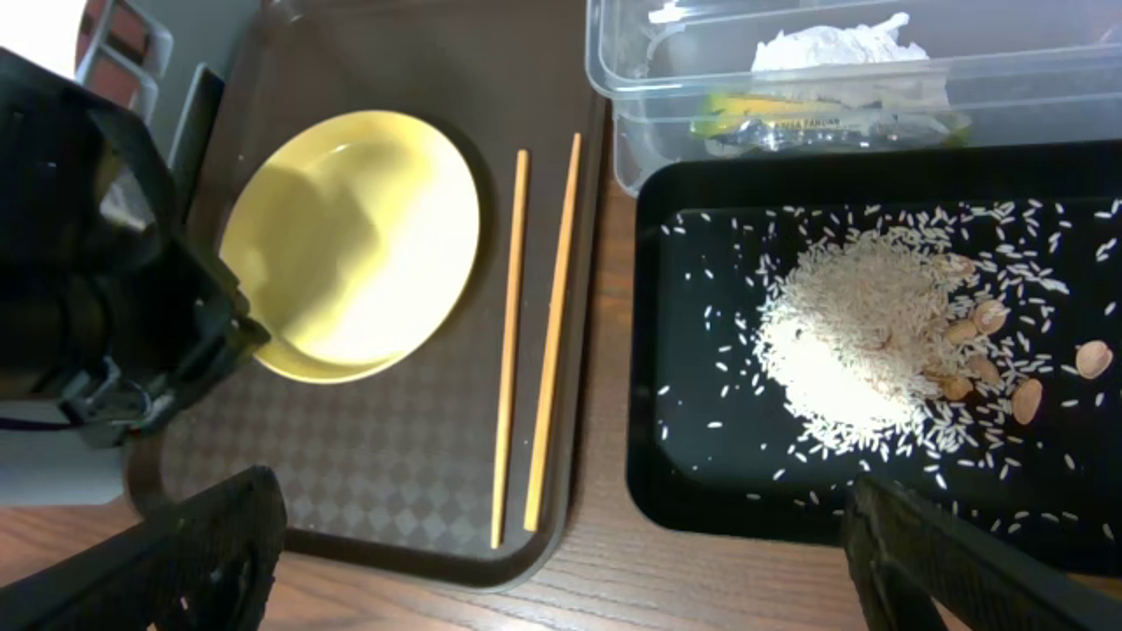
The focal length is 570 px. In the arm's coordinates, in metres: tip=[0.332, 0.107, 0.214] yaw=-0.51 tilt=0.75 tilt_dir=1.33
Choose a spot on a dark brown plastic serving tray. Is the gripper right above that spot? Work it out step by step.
Dark brown plastic serving tray: at (376, 446)
Spot straight below the gripper: (660, 496)
Gap right in the picture: about -0.169 m
Gap up in the picture: about 0.028 m
Picture right, in the arm's axes = (cos(yaw), sin(yaw)) = (cos(-0.51), sin(-0.51)) = (0.873, -0.488)
Picture up, in the arm's axes = (-sin(yaw), cos(yaw)) = (0.488, 0.873)
Move = gap right * picture right + gap up * picture up = -0.169 * (0.873, -0.488) + 0.028 * (0.488, 0.873) = (-0.134, 0.107) m
Target = tip + move = (0.332, 0.107) + (-0.134, 0.107) = (0.198, 0.214) m
Length of the move = sqrt((-0.134)^2 + 0.107^2) = 0.171 m
Lined up (within 0.02 m)? 0.171 >= 0.02, so no
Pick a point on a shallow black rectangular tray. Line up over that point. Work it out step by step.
Shallow black rectangular tray: at (703, 470)
Spot straight below the gripper: (660, 496)
Gap right in the picture: about 0.023 m
Gap up in the picture: about 0.013 m
Picture right, in the arm's axes = (cos(yaw), sin(yaw)) = (cos(-0.51), sin(-0.51)) = (0.873, -0.488)
Picture up, in the arm's axes = (-sin(yaw), cos(yaw)) = (0.488, 0.873)
Move = gap right * picture right + gap up * picture up = 0.023 * (0.873, -0.488) + 0.013 * (0.488, 0.873) = (0.026, 0.000) m
Target = tip + move = (0.332, 0.107) + (0.026, 0.000) = (0.358, 0.107) m
Length of the move = sqrt(0.026^2 + 0.000^2) = 0.026 m
Lined up to begin with (within 0.02 m)? 0.026 >= 0.02, so no
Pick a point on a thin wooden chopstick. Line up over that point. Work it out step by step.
Thin wooden chopstick: at (544, 423)
Spot straight below the gripper: (660, 496)
Gap right in the picture: about -0.062 m
Gap up in the picture: about 0.039 m
Picture right, in the arm's axes = (cos(yaw), sin(yaw)) = (cos(-0.51), sin(-0.51)) = (0.873, -0.488)
Picture up, in the arm's axes = (-sin(yaw), cos(yaw)) = (0.488, 0.873)
Move = gap right * picture right + gap up * picture up = -0.062 * (0.873, -0.488) + 0.039 * (0.488, 0.873) = (-0.035, 0.064) m
Target = tip + move = (0.332, 0.107) + (-0.035, 0.064) = (0.297, 0.171) m
Length of the move = sqrt((-0.035)^2 + 0.064^2) = 0.073 m
Lined up to begin with (within 0.02 m)? 0.073 >= 0.02, so no
